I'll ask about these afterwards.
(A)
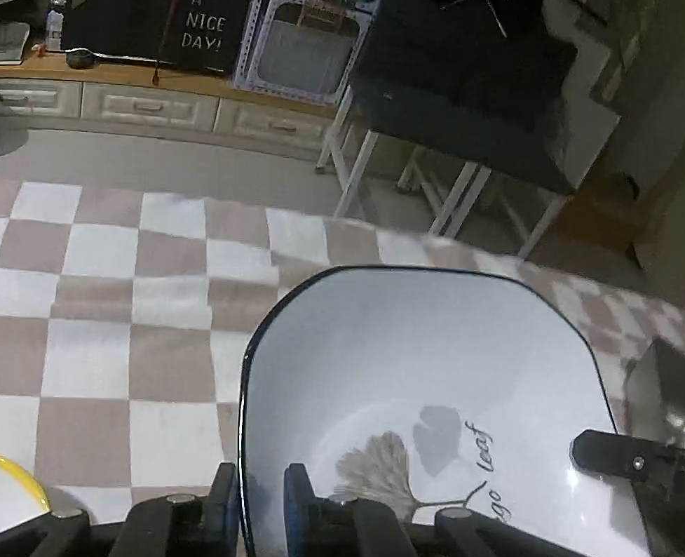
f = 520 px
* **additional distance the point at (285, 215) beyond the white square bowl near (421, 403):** 129 mm
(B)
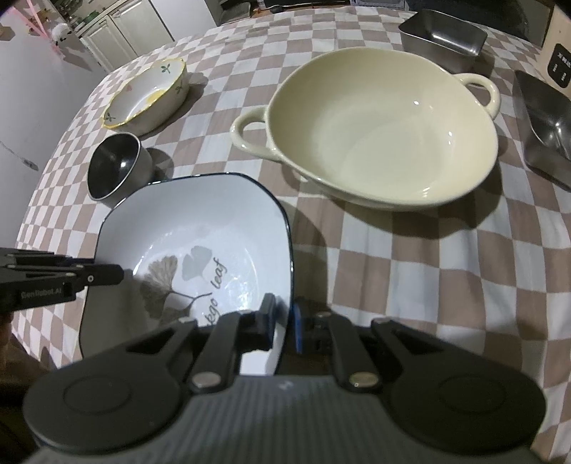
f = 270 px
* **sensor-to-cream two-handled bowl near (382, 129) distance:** 220 mm
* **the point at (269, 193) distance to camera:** 155 mm
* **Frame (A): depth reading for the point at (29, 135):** 1561 mm
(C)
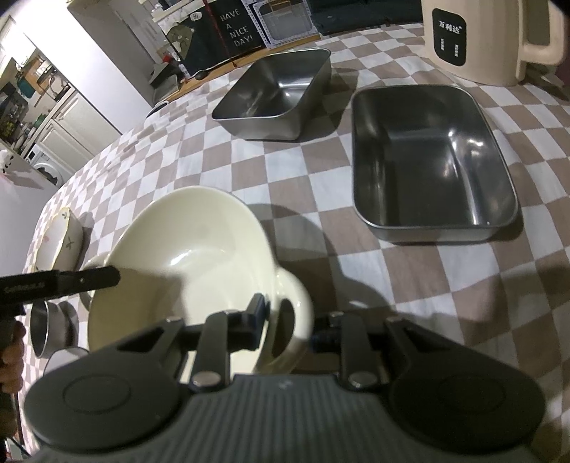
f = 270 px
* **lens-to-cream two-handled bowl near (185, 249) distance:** 205 mm
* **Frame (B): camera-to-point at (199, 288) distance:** 187 mm
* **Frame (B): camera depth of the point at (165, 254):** 200 mm
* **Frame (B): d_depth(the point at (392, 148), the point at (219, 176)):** 37 mm
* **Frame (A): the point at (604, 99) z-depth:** 1977 mm
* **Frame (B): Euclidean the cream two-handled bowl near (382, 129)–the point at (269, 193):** 142 mm
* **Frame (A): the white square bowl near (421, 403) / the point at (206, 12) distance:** 1704 mm
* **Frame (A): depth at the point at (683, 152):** 2445 mm
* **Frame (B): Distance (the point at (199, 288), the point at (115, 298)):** 78 mm
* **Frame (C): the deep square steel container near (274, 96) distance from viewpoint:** 300 mm
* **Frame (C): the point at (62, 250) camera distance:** 287 mm
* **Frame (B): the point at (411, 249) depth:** 177 mm
